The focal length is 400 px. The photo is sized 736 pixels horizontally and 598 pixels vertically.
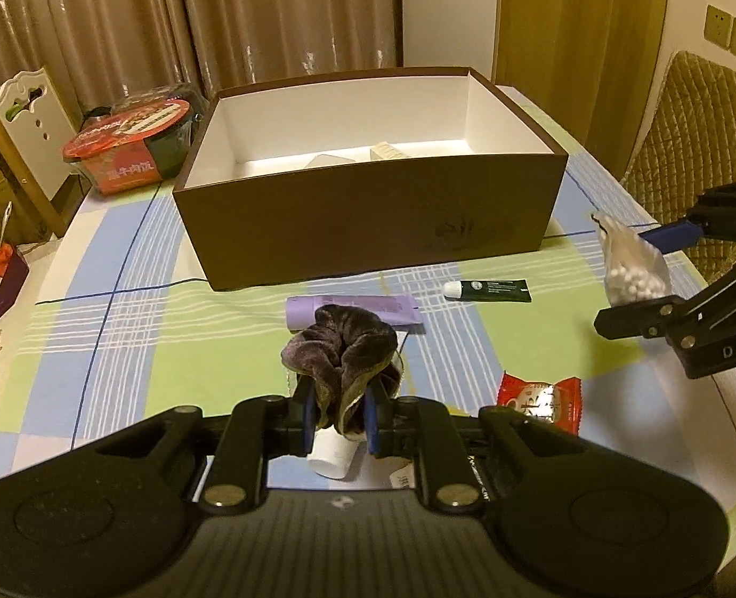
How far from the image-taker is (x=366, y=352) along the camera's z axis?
0.143m

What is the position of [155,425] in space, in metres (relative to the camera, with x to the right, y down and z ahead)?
(-0.050, 0.030, 0.081)

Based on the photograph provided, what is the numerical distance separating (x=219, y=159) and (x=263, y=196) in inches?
7.37

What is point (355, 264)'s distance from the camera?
36.6 cm

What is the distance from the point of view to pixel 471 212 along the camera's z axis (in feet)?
1.111

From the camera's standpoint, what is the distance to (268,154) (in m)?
0.514

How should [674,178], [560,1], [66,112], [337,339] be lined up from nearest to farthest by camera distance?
[337,339]
[560,1]
[674,178]
[66,112]

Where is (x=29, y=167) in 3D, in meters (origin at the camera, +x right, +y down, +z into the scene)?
(-0.935, -0.360, 0.758)

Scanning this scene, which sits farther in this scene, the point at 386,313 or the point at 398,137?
the point at 398,137

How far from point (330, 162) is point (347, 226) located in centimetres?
16.4

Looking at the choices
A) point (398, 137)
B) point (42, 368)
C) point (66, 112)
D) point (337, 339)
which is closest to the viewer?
point (337, 339)

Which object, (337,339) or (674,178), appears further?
(674,178)

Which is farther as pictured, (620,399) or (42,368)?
(42,368)

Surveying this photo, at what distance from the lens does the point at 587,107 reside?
2.601ft

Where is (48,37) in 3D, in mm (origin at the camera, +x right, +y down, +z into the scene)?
(-1283, -1063, 936)

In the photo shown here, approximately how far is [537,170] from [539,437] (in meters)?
0.292

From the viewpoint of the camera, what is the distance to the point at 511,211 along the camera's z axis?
0.345 m

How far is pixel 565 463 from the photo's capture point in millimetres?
66

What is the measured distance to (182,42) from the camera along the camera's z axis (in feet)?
3.770

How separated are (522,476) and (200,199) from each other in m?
0.294

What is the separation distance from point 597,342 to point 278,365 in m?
0.278

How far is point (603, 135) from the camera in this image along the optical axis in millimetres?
860

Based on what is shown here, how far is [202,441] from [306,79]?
476 mm
